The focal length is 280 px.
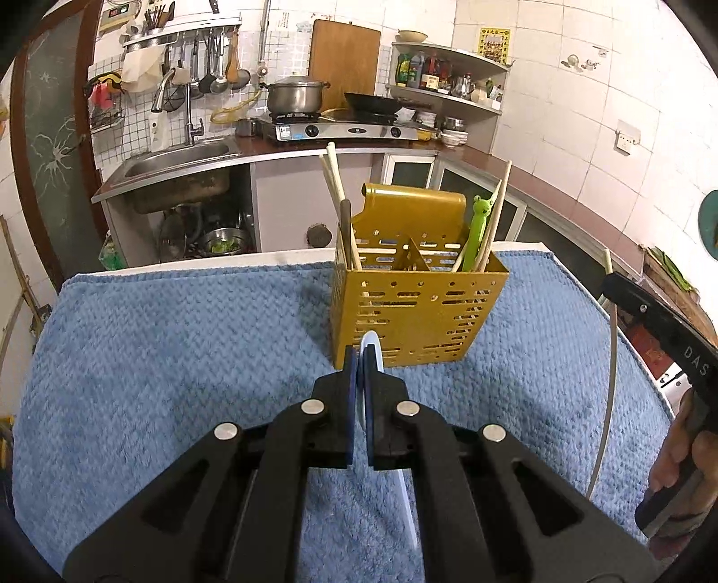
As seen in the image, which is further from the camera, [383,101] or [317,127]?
[383,101]

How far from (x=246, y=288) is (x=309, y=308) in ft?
0.30

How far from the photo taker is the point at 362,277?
0.20 metres

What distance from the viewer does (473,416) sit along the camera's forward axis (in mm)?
247

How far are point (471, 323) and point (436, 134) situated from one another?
1613 millimetres

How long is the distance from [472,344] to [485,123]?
5.718 feet

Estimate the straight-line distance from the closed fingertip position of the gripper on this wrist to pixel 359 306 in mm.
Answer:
92

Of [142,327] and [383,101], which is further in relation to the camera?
[383,101]

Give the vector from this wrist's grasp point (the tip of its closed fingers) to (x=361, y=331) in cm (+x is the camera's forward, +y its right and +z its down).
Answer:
(11.1, 0.3, 0.5)

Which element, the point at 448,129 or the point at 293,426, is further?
the point at 448,129

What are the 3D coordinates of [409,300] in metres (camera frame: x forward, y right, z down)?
(0.224, 0.042, 0.012)

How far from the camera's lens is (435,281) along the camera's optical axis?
8.46 inches

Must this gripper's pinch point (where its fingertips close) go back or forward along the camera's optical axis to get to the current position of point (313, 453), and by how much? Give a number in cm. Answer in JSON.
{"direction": "back", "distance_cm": 6.6}

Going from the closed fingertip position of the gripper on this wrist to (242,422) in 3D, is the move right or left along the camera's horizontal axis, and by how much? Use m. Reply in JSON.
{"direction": "left", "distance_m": 0.106}

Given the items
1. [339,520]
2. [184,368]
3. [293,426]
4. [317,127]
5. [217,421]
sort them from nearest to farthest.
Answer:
1. [293,426]
2. [339,520]
3. [217,421]
4. [184,368]
5. [317,127]

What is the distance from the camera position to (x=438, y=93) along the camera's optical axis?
1303 mm

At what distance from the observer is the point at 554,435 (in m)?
0.22

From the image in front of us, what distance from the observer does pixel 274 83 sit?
2.883 ft

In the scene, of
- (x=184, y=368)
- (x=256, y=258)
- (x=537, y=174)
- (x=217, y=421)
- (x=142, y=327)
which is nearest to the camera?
(x=217, y=421)

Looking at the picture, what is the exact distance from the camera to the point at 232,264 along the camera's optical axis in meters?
0.39

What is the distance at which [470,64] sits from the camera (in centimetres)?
123.4

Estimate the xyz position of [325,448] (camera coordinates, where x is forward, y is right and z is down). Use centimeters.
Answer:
(6.5, -0.9, 4.4)

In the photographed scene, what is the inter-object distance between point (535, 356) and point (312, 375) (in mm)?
292

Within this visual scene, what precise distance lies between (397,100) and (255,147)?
71.8cm

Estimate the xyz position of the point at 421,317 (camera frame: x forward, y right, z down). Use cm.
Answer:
(24.1, 5.6, 2.8)

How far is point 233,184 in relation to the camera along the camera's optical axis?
3.312 feet

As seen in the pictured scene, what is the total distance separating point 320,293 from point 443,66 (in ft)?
5.83
